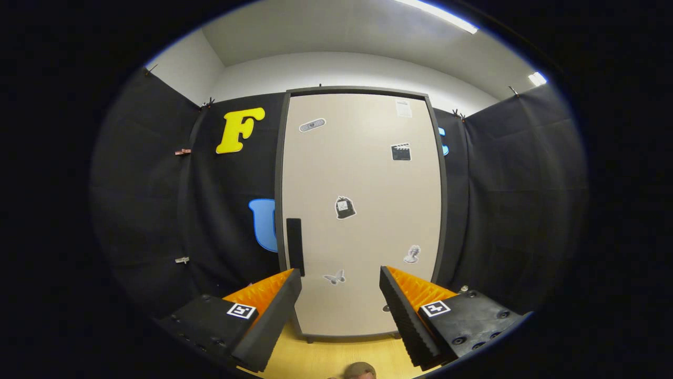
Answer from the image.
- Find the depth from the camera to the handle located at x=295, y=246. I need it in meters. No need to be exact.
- Close to 0.38 m.
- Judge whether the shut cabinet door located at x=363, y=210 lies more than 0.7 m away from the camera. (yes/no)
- no
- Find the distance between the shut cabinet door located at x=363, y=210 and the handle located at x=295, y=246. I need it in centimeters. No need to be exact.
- I'd say 18 cm.
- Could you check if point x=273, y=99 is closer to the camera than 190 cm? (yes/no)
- yes
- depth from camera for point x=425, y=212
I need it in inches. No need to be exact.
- Estimated at 15 in.
